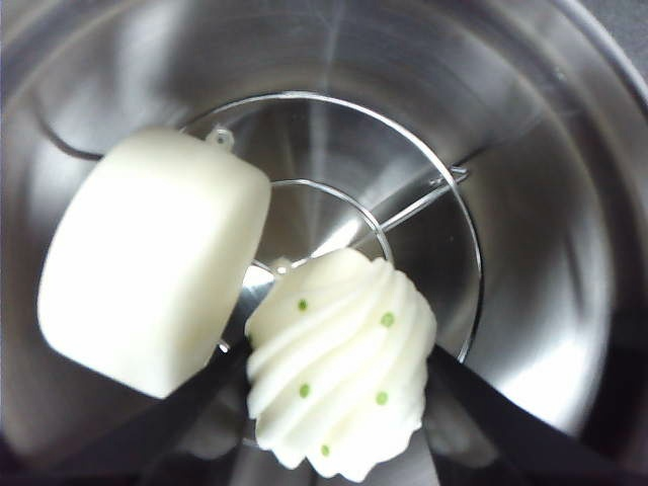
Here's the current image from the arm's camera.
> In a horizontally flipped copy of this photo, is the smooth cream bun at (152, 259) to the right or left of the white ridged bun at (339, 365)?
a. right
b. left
a.
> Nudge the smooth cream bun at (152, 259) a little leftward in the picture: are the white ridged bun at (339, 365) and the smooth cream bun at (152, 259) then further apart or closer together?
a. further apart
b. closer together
a.
